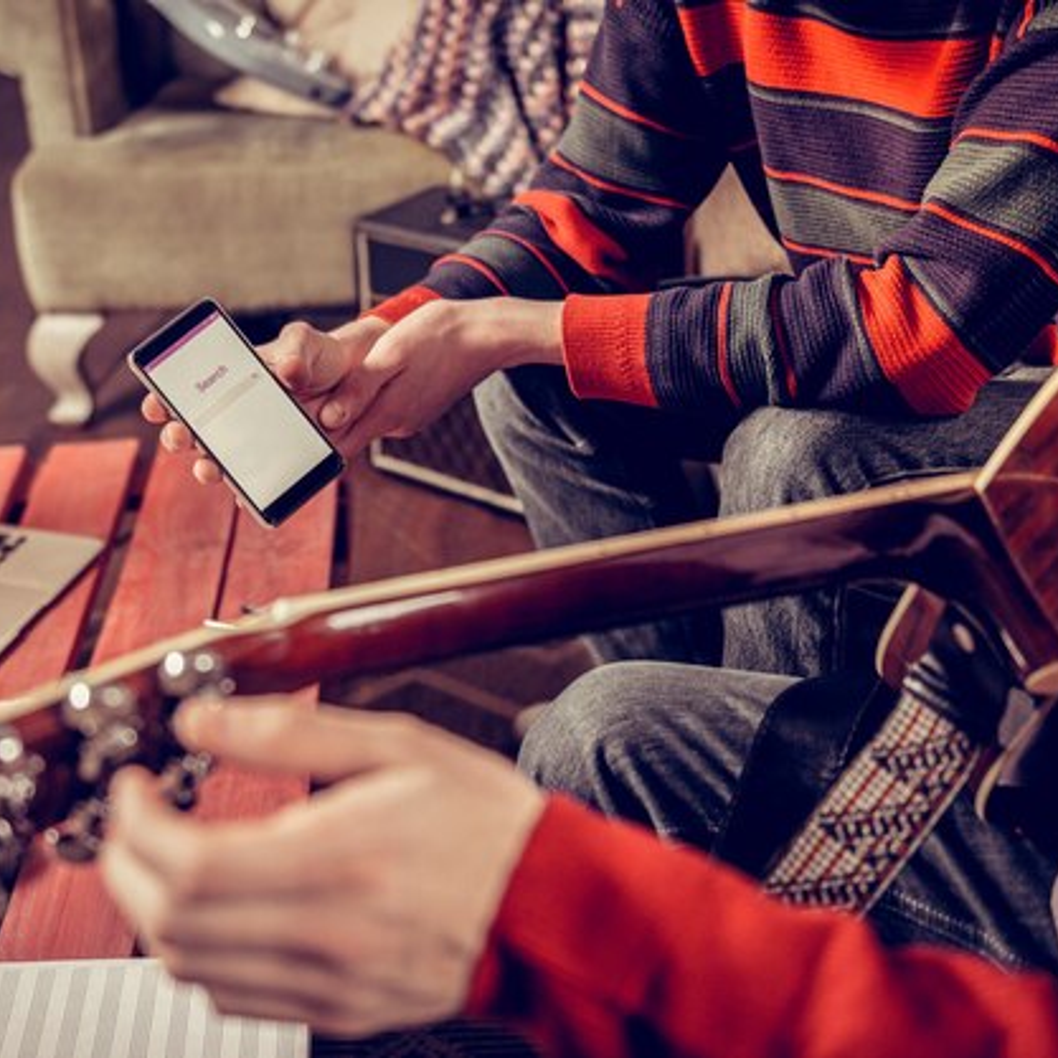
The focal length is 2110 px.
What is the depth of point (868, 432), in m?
1.373
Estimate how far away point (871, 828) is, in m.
1.151
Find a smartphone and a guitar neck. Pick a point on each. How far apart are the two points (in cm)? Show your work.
Smartphone: pixel (237, 412), depth ≈ 141.7 cm
Guitar neck: pixel (648, 589), depth ≈ 108.6 cm
Offset across the image ≈ 25.9 cm
Depth offset = 141.7 - 108.6 = 33.1 cm
Distance = sqrt(offset across the image^2 + depth offset^2) = sqrt(25.9^2 + 33.1^2) = 42.0 cm
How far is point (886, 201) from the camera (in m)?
1.474
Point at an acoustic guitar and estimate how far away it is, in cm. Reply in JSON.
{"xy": [940, 539], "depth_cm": 113.4}
